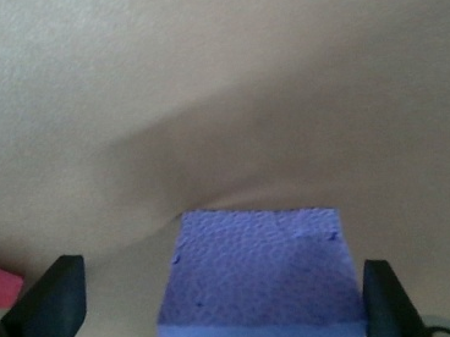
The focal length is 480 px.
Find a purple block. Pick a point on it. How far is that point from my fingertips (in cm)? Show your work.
Where the fingertips would meet: at (224, 284), depth ≈ 16.4 cm
Purple block: at (263, 314), depth ≈ 13.7 cm
Ahead = object depth - fingertip depth = 13.7 - 16.4 = -2.7 cm
Right of the fingertips ≈ 1.3 cm
Down from the fingertips ≈ -0.2 cm
Straight-line distance = √(ahead² + right² + down²) = √((-2.7)² + 1.3² + (-0.2)²) = 3.0 cm
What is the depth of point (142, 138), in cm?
17.7
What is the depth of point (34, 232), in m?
0.190
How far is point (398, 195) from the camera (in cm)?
18.8
